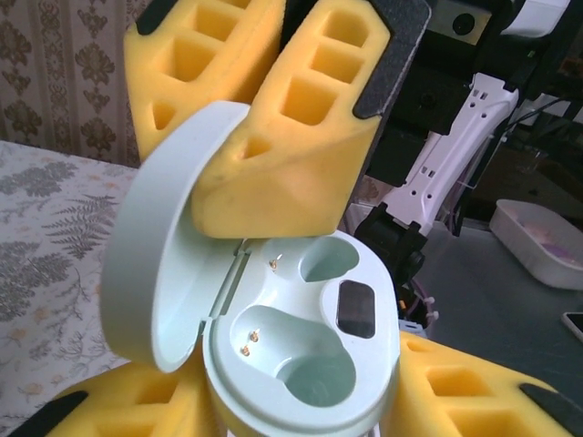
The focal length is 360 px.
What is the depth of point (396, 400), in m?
0.067
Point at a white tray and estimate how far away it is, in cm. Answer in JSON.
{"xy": [529, 218], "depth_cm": 82.2}
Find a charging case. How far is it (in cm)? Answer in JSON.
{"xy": [292, 316], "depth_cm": 7.4}
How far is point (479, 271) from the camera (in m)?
0.676
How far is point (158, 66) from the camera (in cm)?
7.5
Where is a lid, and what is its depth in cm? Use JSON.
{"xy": [157, 319], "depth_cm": 4.8}
